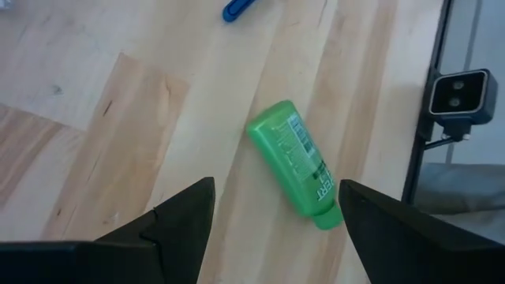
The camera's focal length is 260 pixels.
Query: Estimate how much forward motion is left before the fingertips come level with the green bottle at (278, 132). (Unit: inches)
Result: Depth-wise, along the approach, the green bottle at (278, 132) lies in front of the fingers by 2.5 in.
